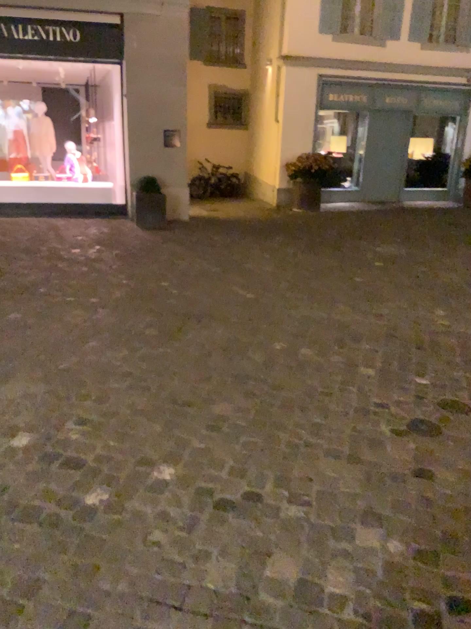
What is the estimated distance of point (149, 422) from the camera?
2664 mm

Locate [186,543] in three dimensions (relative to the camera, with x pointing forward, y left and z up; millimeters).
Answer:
(1917, 175, -858)

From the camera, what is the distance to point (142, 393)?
2.96m

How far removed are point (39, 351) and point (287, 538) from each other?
222cm

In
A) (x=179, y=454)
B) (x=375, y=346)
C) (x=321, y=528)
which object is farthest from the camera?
(x=375, y=346)

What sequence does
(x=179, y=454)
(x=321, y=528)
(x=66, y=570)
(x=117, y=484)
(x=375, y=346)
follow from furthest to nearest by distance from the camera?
(x=375, y=346) → (x=179, y=454) → (x=117, y=484) → (x=321, y=528) → (x=66, y=570)

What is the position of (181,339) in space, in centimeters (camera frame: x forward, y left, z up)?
(378, 38, -23)

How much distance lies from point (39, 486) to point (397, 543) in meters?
1.43

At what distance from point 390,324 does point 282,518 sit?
8.09 ft

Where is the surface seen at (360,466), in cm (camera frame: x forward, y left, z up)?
(235, -56, -71)

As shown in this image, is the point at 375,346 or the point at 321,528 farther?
the point at 375,346

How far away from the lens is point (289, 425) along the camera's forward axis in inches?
106

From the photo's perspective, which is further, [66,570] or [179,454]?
[179,454]

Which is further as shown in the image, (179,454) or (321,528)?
(179,454)

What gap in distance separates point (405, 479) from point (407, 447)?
0.26 metres

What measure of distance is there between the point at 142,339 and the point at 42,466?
5.08 feet

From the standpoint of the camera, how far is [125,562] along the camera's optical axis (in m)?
1.83

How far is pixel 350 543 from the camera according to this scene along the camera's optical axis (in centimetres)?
192

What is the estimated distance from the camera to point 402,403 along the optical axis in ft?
9.60

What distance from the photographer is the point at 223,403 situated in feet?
9.49

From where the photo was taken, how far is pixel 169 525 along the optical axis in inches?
78.6

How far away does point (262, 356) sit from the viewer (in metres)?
3.53

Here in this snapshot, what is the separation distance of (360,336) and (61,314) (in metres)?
2.35
